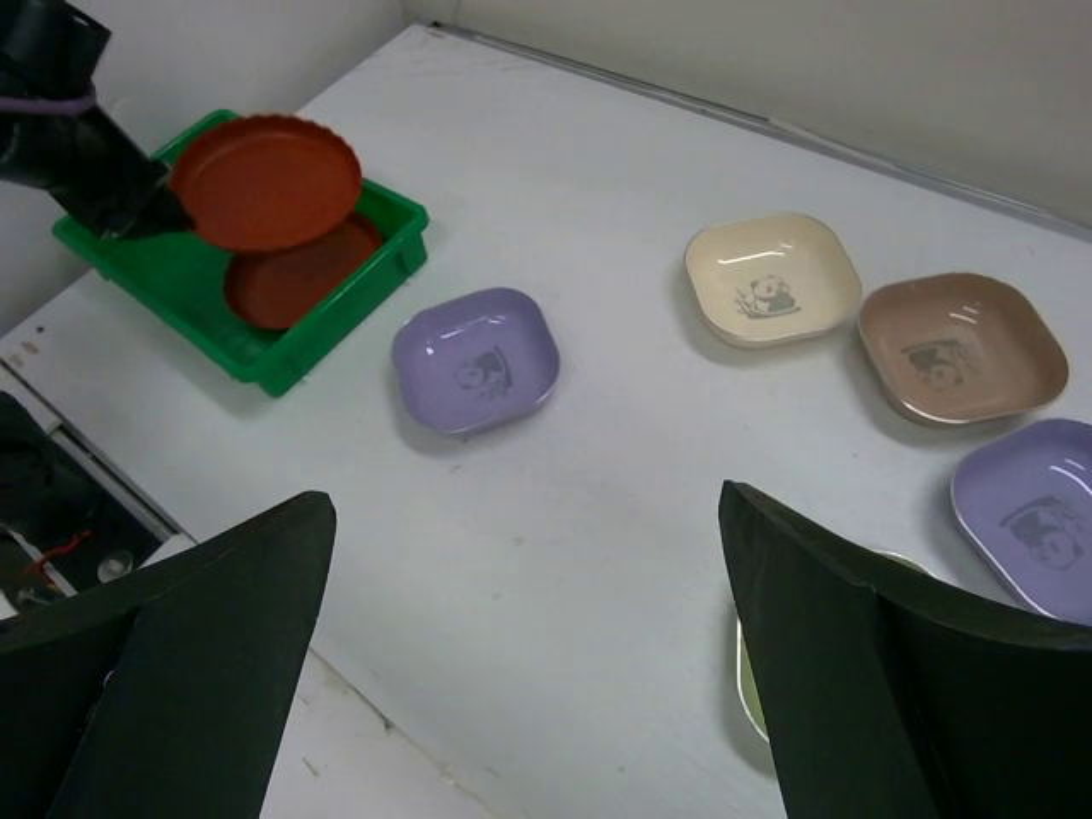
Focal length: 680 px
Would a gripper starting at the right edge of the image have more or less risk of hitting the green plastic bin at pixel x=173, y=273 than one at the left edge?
less
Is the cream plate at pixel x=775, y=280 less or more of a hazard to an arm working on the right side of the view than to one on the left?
more
